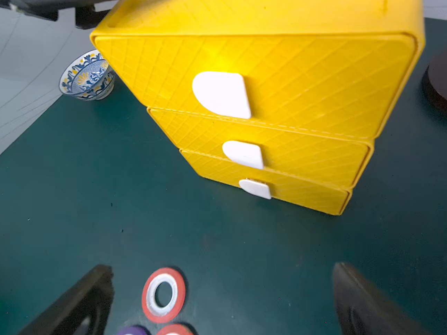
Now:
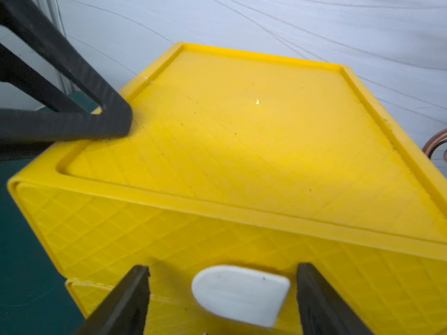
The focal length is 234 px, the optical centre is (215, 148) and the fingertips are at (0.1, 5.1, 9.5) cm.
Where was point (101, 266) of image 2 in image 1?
[155, 93]
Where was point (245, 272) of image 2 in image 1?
[214, 73]
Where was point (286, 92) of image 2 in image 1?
out of view
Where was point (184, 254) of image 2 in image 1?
[188, 74]
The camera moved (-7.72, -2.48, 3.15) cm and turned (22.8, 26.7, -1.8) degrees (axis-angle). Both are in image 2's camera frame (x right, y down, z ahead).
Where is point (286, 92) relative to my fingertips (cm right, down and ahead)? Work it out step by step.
Same point in image 1: out of view, so can't triangulate
Depth by eye ≈ 18.1 cm
Right of the camera ≈ 5.5 cm
Down from the camera ≈ -4.0 cm
Offset = (right, down, depth) - fingertips = (5.5, -4.0, 18.1) - (0.1, 5.1, 9.5) = (5.4, -9.1, 8.6) cm
Would the fingertips close on that exact spot? no
